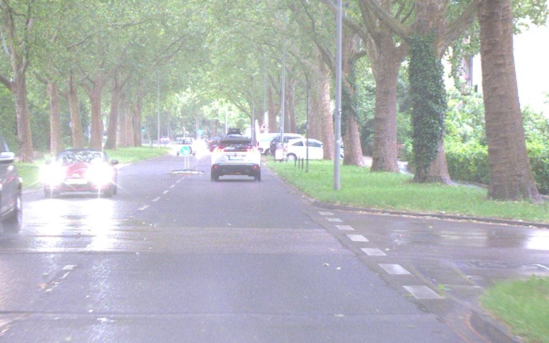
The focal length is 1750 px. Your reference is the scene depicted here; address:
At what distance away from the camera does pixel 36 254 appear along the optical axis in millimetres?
21100

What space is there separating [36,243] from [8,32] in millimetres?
53484

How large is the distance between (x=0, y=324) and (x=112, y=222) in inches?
576

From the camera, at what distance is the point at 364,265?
20296 millimetres

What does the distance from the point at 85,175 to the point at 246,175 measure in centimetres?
1754

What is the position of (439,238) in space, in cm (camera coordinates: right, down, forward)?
(230, 93, 2435)

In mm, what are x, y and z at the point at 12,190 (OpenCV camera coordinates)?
(-3654, 271, 24357)

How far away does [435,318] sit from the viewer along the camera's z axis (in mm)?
14339

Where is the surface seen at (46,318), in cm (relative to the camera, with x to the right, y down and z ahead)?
(-184, 118, 1412)

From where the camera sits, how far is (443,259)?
21.4m

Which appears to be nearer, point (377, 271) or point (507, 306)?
point (507, 306)

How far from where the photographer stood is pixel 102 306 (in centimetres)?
1507

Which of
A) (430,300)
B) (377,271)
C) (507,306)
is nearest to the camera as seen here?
(507,306)

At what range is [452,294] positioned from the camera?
16.8 m

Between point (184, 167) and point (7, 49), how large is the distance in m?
9.37

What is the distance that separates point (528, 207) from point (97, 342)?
23.0 metres

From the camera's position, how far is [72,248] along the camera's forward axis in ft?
72.5

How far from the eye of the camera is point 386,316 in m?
14.9

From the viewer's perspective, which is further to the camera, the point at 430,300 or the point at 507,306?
the point at 430,300

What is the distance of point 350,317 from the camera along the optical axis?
14.7 m

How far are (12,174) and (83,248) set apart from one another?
2.48m

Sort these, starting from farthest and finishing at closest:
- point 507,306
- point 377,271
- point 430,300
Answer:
point 377,271 > point 430,300 > point 507,306
